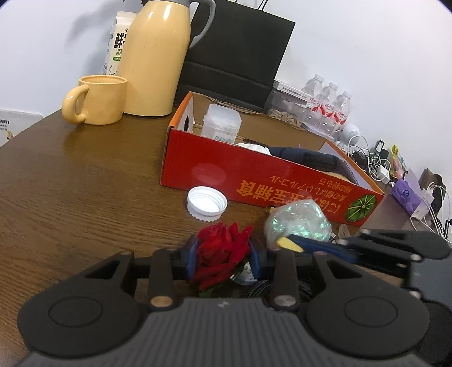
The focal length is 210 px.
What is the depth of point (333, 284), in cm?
6.5
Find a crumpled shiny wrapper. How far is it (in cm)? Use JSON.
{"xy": [299, 223], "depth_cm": 17.6}
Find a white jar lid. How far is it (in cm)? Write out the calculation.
Pixel: (207, 204)
Edge pixels: (186, 198), (224, 210)
Size in pixels = √((224 − 186)² + (210 − 198)²) = 40 px
Actual size ≈ 3.9 cm
Depth = focal length × actual size ÷ size in pixels = 210 × 3.9 ÷ 40 = 20.5 cm
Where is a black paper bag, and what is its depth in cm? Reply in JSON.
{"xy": [240, 51], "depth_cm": 45.0}
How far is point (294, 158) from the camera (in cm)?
29.1
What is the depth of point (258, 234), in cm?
21.5
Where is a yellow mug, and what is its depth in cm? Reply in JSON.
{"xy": [99, 100], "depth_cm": 28.3}
